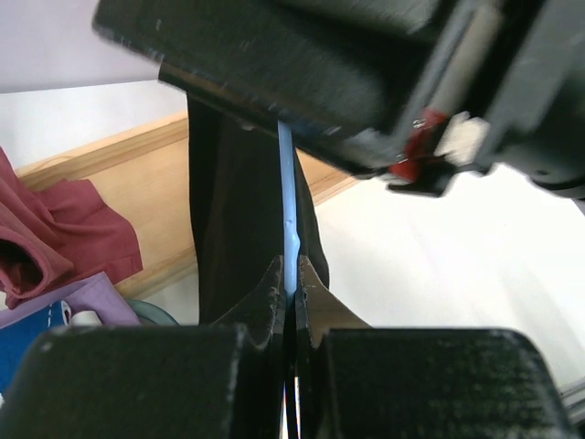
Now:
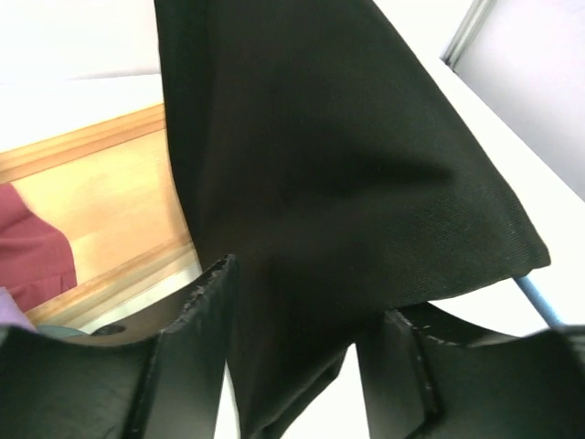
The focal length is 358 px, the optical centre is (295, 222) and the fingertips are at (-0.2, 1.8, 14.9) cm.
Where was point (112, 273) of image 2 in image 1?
[172, 259]
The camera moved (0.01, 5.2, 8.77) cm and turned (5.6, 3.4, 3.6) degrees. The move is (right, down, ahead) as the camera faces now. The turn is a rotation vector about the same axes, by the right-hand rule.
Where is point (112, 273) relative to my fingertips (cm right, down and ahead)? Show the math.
Same point in image 1: (172, 259)
Lens distortion: small
Without the rotation = (172, 259) rotated by (-5.6, -3.4, -3.6) degrees = (149, 305)
Parallax in x = 149 - 112 = 37 px
Pixels from centre = 149 - 295 = -146 px
Depth = (focal length · move right - pixels from centre · move ahead) / parallax = (358 · 0.01 - (-146) · 8.77) / 37 = (3.58 - (-1280.42)) / 37 = 1284 / 37 = 34.7 cm
Right of the camera = (x - centre x) · depth / focal length = (112 - 295) · 34.7 / 358 = -17.7 cm
Down from the camera = (y - centre y) · depth / focal length = (273 - 222) · 34.7 / 358 = 4.9 cm
From the fingertips = (right, down, depth) - fingertips = (-17.7, 4.9, 34.7) - (-0.2, 1.8, 14.9) = (-17.5, 3.1, 19.8) cm
Between the fingers? no
